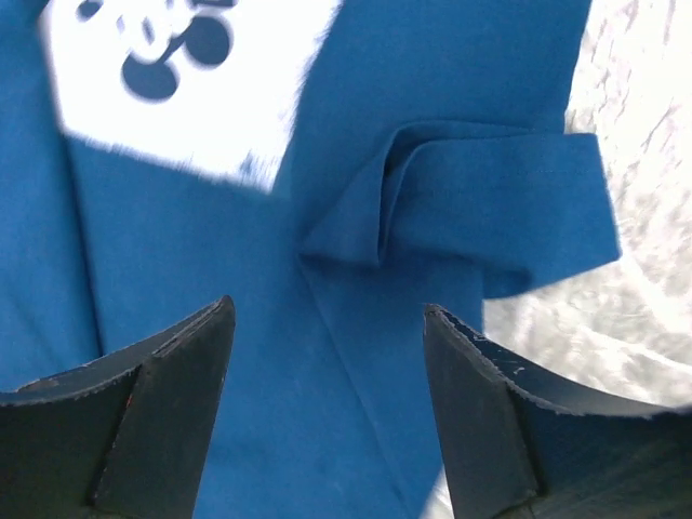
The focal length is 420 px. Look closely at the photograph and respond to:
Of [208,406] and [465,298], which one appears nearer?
[208,406]

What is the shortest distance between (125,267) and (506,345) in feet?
0.65

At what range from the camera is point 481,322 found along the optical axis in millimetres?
206

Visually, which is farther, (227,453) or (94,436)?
(227,453)

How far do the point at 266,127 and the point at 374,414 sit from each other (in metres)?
0.15

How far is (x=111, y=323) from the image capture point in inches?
8.37

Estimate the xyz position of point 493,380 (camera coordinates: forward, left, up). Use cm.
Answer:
(8.2, -2.9, -2.3)

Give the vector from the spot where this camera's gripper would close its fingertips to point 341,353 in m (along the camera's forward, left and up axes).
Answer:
(0.064, -0.004, -0.028)

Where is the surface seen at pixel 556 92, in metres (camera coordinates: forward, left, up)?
(0.204, -0.103, 0.082)

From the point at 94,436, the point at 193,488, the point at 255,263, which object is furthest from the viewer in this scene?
the point at 255,263

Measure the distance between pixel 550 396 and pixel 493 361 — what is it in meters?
0.02

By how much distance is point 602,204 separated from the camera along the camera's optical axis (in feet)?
0.65

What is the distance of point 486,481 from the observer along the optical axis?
0.08 m

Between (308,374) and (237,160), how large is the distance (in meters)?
0.11

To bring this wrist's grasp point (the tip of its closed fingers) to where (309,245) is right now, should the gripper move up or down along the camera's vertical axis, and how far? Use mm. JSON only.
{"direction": "up", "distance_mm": 26}

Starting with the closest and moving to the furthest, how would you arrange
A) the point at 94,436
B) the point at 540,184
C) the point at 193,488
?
1. the point at 94,436
2. the point at 193,488
3. the point at 540,184

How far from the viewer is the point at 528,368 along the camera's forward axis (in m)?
0.09

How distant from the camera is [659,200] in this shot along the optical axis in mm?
213

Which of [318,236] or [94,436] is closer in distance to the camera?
[94,436]

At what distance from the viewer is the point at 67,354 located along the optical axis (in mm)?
202

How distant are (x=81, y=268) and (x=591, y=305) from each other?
258 millimetres

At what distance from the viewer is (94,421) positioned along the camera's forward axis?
0.224 feet

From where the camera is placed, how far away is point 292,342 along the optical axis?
0.703 feet

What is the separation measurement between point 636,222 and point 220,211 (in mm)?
211

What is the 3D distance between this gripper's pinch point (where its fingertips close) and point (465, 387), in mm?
62

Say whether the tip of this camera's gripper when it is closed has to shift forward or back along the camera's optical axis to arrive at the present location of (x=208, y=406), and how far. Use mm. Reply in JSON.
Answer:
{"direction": "back", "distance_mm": 27}

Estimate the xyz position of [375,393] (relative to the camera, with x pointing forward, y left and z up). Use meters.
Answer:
(0.215, -0.016, -0.066)
